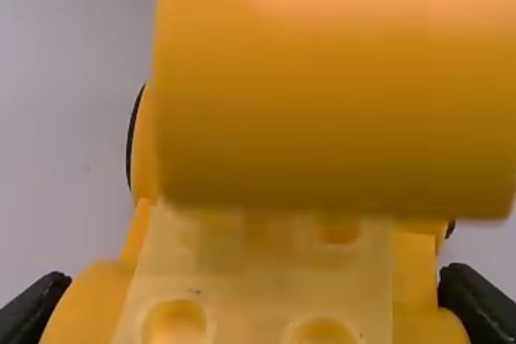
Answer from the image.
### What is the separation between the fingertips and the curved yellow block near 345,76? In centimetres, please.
5.7 cm

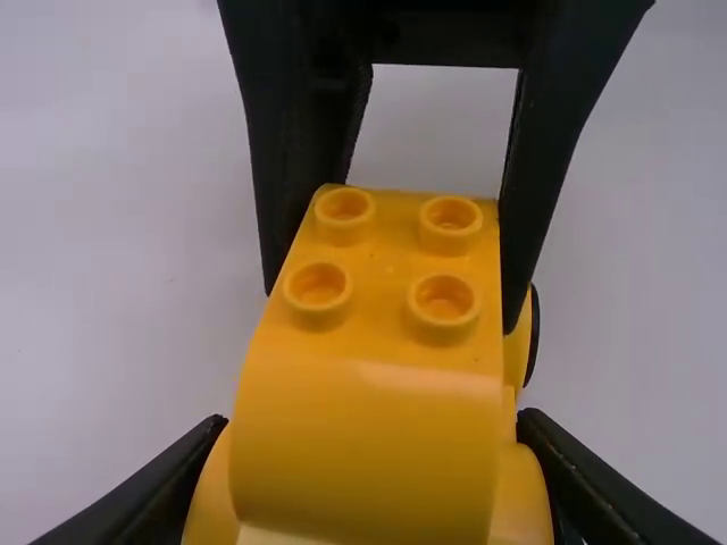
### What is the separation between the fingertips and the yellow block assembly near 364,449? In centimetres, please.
4.3 cm

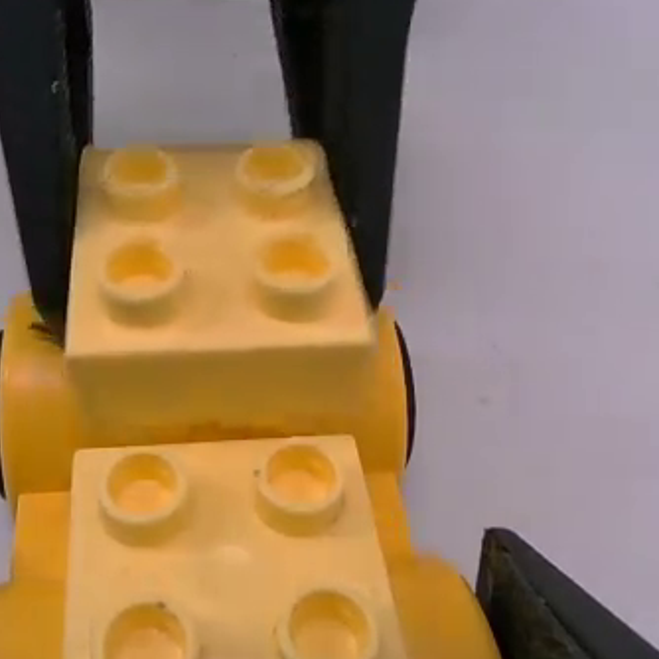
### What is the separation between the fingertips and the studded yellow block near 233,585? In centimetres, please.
2.5 cm

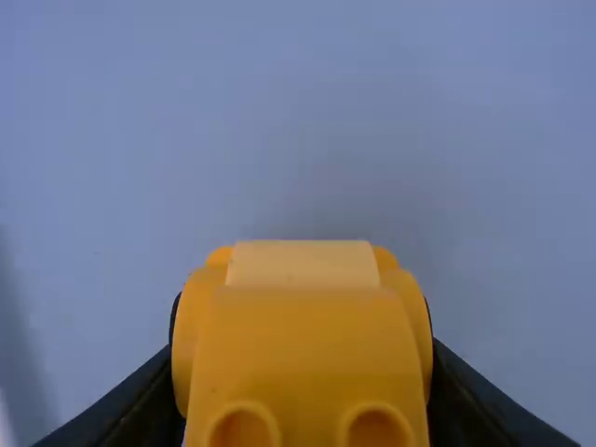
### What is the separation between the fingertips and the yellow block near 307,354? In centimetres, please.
3.1 cm

